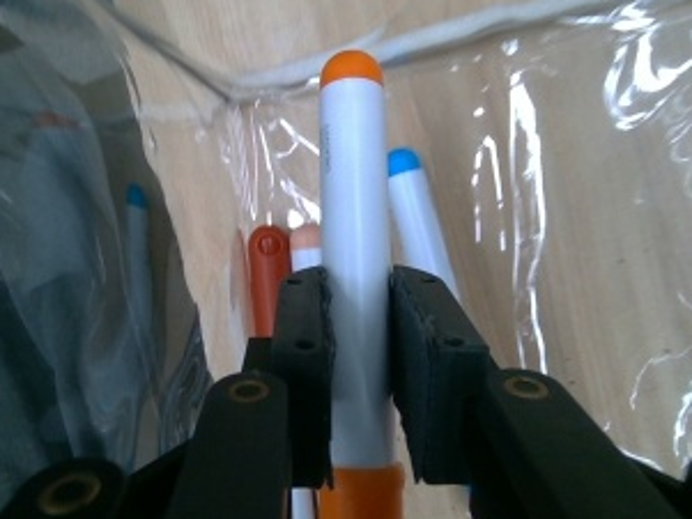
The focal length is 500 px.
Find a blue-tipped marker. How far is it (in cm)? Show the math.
Location: (412, 214)
Edge pixels: (399, 232), (436, 221)
Apparent size = sqrt((436 - 399)**2 + (232 - 221)**2) = 39 px
Real size ~ 1.4 cm
Distance from the camera = focal length * real size / apparent size = 500 * 1.4 / 39 = 17.9 cm
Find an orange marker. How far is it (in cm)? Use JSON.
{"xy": [267, 267], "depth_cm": 18.5}
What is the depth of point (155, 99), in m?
0.210
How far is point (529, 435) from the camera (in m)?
0.062
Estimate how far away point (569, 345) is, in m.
0.176
